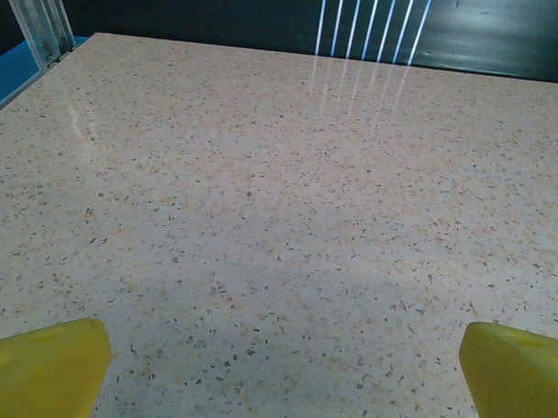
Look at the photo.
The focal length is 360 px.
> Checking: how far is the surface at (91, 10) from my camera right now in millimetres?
The depth of the surface at (91, 10) is 418 mm.
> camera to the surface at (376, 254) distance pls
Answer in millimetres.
From the lens, the surface at (376, 254) is about 219 mm away.
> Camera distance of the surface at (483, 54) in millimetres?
The surface at (483, 54) lies at roughly 405 mm from the camera.
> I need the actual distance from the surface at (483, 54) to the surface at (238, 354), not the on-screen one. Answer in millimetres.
The distance separating the surface at (483, 54) and the surface at (238, 354) is roughly 424 mm.
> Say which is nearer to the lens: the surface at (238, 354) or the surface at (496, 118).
In this photo, of the surface at (238, 354) and the surface at (496, 118), the one closer to the camera is the surface at (238, 354).
